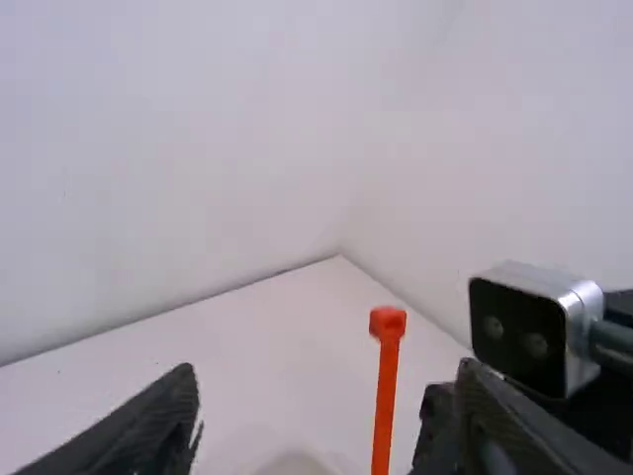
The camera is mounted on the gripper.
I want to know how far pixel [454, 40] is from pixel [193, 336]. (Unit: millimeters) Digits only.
754
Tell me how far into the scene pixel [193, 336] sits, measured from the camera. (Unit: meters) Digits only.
0.57
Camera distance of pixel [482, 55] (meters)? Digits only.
0.77
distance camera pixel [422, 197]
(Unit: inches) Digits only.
35
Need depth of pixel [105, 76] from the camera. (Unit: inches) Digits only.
14
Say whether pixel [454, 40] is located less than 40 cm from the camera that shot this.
No
